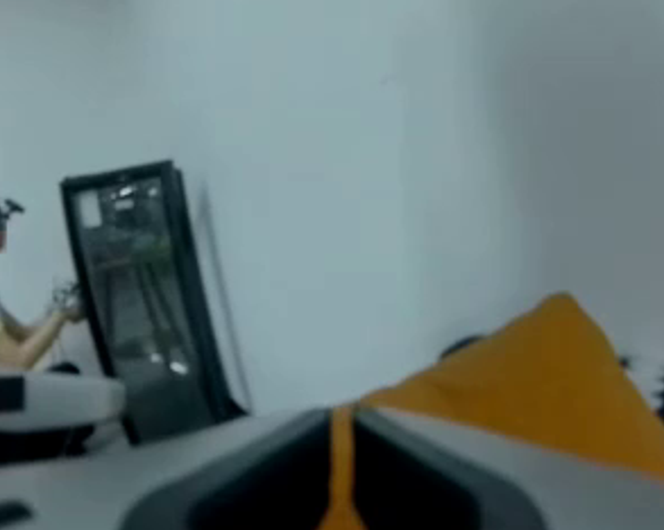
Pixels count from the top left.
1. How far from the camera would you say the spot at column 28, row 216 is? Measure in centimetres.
Roughly 130.2 centimetres from the viewpoint.
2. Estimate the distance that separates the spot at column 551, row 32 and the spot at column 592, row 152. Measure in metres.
Approximately 0.138 metres.
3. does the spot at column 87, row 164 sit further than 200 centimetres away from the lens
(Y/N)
N
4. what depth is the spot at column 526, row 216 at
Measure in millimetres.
Roughly 365 millimetres.
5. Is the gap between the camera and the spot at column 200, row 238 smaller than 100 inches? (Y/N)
Y
